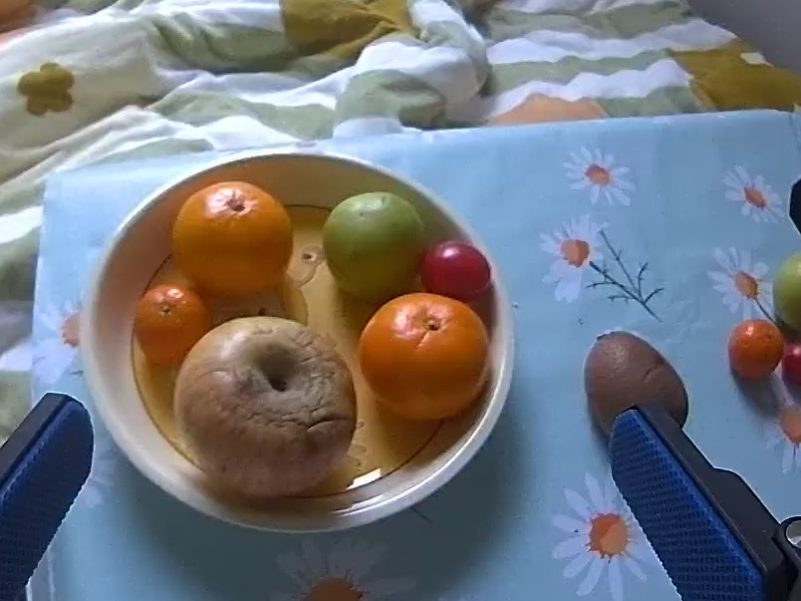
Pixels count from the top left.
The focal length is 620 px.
Q: Turn the picture a quarter turn clockwise: would the small mandarin located at (755, 348) be above or below the brown kiwi?
A: Below
Q: Which side of the small mandarin located at (755, 348), left or right from the camera's view, can a gripper come in from sideways with no risk of bumping the brown kiwi?
A: Right
Q: To push the wrinkled apple off the nearer of the photo's left and right edges, which side of it do I poke, right or left?
A: Right
Q: If something struck the wrinkled apple on its right as seen in the photo, would the wrinkled apple move toward the middle or the edge of the frame?
A: The edge
